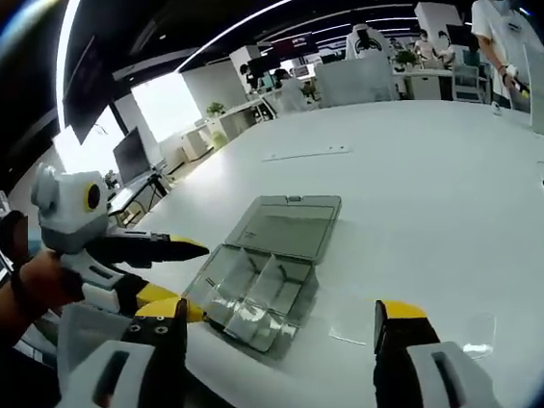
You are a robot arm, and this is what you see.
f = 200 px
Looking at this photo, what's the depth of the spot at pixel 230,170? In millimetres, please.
727 mm
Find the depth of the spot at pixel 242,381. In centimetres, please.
16.3 cm
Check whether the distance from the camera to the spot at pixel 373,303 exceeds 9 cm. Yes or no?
Yes
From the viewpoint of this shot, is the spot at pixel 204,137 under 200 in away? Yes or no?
Yes
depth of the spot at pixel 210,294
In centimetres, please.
28.7 cm
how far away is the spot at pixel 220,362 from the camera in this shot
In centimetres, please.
19.1 cm
